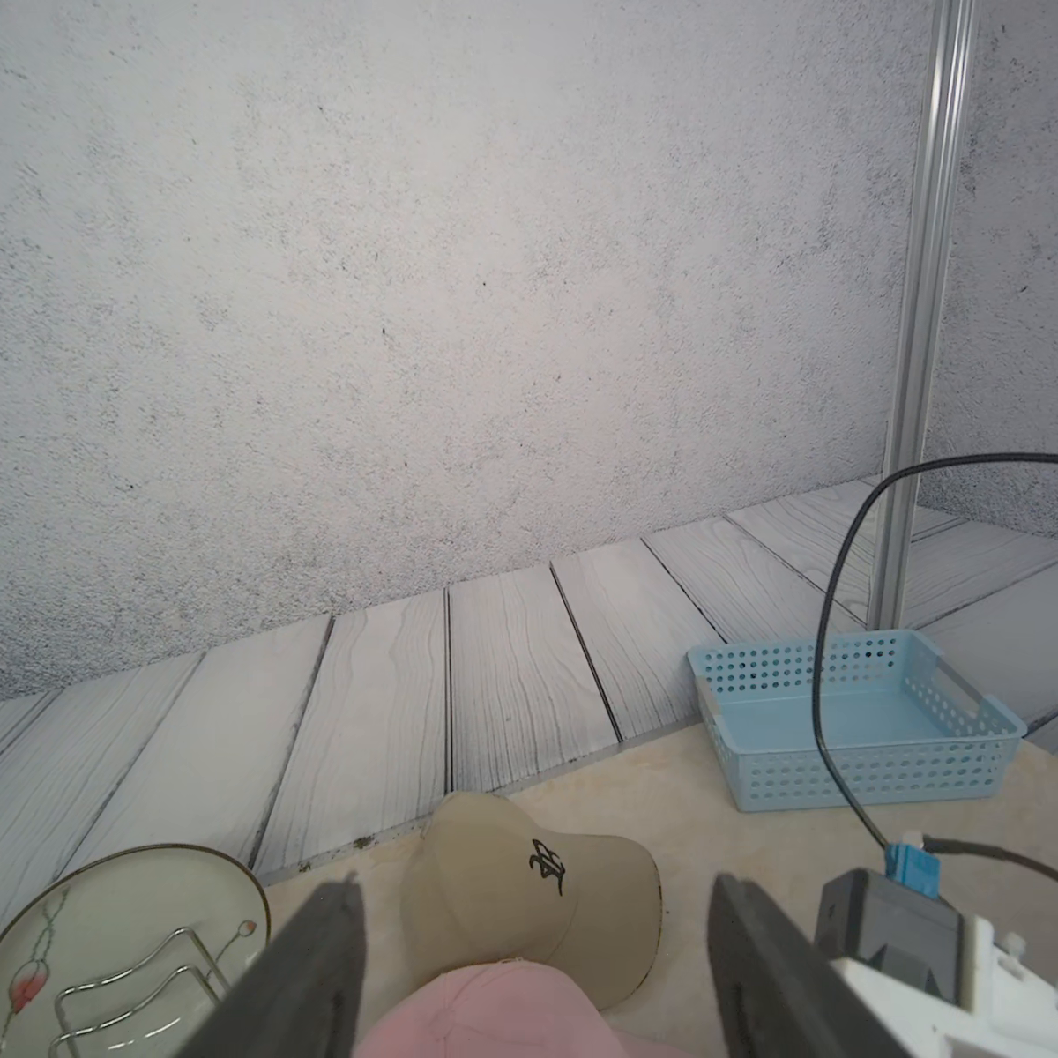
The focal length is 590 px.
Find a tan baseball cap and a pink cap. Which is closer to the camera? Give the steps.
Tan baseball cap: pixel (511, 890), depth ≈ 48.1 cm
Pink cap: pixel (506, 1008), depth ≈ 37.3 cm
Comparison: 37.3 < 48.1
Closer: pink cap
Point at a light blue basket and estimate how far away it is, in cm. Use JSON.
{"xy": [899, 703], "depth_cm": 72.0}
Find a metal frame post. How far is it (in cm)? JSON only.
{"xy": [929, 170], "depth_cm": 67.9}
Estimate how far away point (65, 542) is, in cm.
55.0
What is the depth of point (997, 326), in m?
0.686
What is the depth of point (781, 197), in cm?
66.8
